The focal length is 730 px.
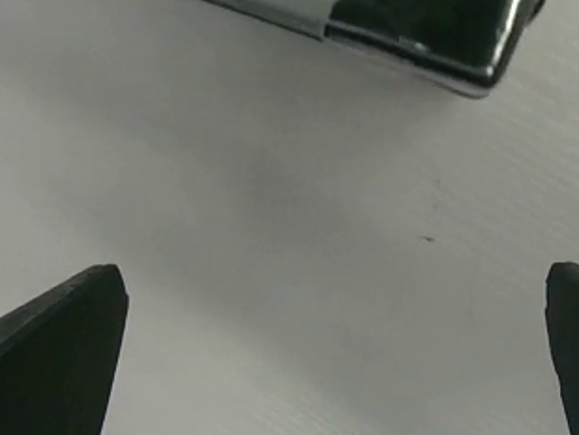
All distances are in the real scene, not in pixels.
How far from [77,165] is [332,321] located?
9.8 centimetres

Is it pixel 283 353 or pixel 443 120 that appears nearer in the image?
pixel 443 120

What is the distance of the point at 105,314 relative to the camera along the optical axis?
0.139 metres

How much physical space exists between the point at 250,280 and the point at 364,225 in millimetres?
42

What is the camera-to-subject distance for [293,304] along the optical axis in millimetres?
239

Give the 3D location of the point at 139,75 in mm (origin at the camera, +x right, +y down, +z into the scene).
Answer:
(-47, -45, 235)

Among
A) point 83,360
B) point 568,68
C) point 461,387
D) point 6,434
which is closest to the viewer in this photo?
point 6,434

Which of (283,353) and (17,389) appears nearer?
(17,389)

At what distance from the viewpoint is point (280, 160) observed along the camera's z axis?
0.231m

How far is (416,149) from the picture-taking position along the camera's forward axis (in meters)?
0.221

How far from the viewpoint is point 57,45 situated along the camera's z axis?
0.237 m

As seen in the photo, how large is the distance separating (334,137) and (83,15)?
0.290 feet

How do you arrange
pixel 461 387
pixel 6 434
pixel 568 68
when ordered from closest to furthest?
pixel 6 434
pixel 568 68
pixel 461 387

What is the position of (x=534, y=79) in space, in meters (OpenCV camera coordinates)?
(0.072, -0.041, 0.209)

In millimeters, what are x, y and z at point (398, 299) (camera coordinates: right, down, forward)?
(35, 26, 231)

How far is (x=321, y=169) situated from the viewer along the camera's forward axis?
0.749 ft

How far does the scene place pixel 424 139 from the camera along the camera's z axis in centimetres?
22.0

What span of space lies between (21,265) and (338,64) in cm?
12.9

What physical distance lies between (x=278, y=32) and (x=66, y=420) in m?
0.139

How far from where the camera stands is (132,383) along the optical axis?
25.8cm

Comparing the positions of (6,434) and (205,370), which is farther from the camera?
(205,370)

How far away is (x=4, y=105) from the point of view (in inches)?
9.73

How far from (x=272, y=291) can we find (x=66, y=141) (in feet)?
0.275
